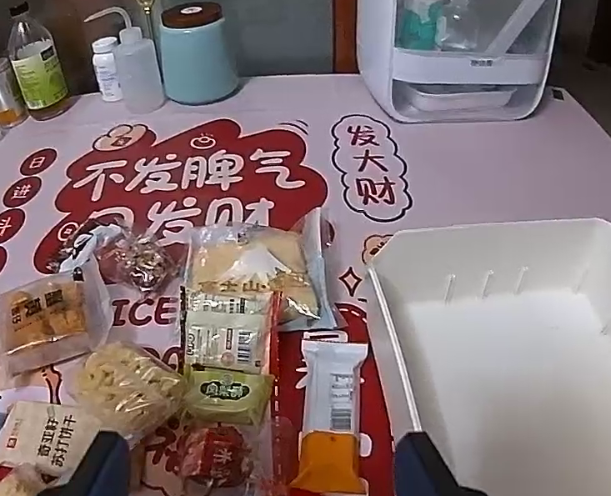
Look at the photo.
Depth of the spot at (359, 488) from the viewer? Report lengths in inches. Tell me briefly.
Depth: 12.8 in.
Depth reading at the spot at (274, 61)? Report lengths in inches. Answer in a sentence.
That's 32.7 in.
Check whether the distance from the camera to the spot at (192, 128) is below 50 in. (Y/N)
Y
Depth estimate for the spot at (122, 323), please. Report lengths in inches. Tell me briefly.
17.4 in.
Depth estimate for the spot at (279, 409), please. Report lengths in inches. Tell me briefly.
Depth: 15.0 in.
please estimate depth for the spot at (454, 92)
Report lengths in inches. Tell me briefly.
Looks like 25.4 in.
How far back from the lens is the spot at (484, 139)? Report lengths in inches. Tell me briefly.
Roughly 26.1 in from the viewpoint.
